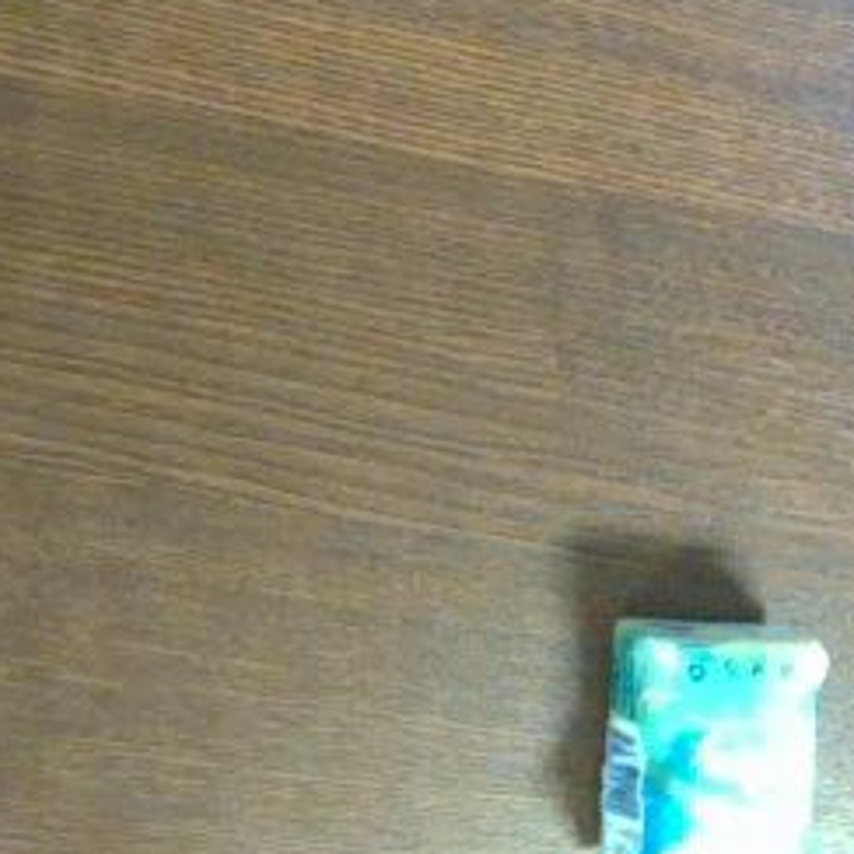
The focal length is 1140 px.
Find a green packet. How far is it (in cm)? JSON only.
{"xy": [712, 715], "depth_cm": 29.9}
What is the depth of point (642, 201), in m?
0.330
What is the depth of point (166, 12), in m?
0.316
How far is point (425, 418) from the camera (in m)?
0.324
